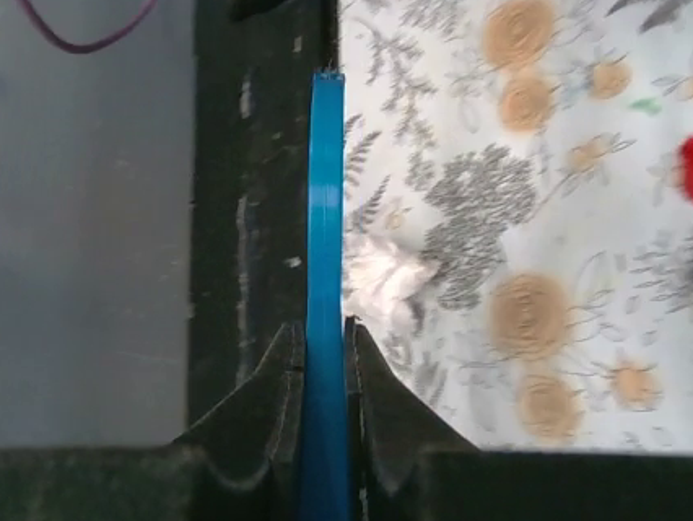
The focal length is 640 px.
the surface at 516,87 depth value	12.7 in
distant one of the surface at 12,93, the surface at 521,508	The surface at 12,93
the surface at 15,186 depth estimate	25.2 in
distance camera to the surface at 420,259	13.1 in
